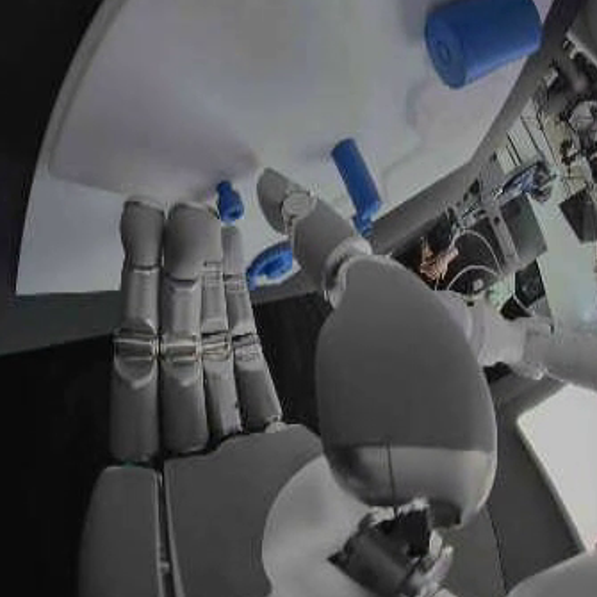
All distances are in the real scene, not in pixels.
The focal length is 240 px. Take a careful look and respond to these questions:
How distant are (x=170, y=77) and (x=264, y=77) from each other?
1.44 inches

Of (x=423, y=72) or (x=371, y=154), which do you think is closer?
(x=423, y=72)

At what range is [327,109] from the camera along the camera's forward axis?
0.109m

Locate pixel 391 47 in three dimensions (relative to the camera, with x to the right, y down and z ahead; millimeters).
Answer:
(47, -98, 88)

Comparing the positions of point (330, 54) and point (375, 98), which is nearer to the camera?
point (330, 54)

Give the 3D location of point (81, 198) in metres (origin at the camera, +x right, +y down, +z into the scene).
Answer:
(-0.102, -0.037, 0.080)

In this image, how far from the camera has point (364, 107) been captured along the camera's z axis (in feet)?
0.396

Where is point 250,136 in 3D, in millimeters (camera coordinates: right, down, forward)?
(-22, -61, 101)

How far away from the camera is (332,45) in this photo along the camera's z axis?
0.077 metres

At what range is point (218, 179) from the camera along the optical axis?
114mm

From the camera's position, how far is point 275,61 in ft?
0.243

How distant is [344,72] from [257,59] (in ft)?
0.151

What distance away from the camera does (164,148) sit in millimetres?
81

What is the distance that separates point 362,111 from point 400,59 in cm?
3.4

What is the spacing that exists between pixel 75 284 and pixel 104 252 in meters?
0.040

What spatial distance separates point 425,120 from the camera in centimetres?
16.2

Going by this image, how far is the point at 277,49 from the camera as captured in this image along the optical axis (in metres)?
0.070

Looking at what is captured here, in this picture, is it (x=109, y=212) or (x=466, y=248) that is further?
(x=466, y=248)

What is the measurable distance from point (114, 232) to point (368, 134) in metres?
0.172

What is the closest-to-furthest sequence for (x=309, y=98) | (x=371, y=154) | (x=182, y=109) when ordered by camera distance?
(x=182, y=109) < (x=309, y=98) < (x=371, y=154)

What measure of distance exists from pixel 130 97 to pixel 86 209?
0.061m

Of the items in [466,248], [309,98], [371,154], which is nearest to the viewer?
[309,98]

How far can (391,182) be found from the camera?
0.250 metres
